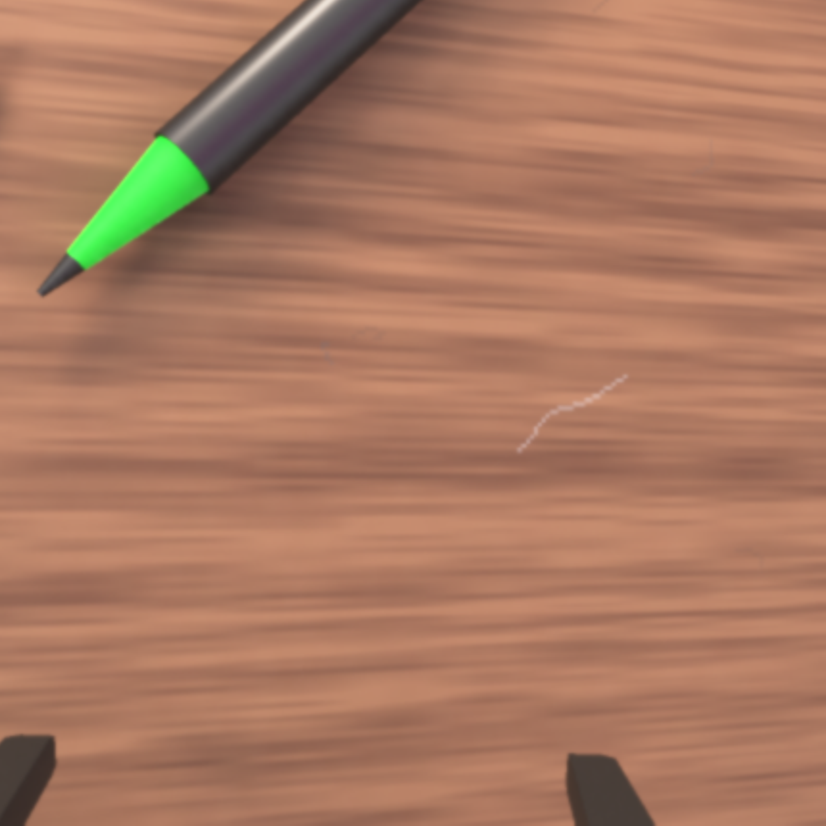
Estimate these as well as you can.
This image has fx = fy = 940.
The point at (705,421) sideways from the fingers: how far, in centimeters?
right: 6.7 centimeters
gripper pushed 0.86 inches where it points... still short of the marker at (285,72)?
yep
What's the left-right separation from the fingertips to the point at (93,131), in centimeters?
left: 3.7 centimeters
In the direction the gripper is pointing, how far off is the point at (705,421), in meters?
0.057 meters
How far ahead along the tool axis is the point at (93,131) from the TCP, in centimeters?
4.3 centimeters
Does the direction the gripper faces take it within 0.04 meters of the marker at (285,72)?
nope
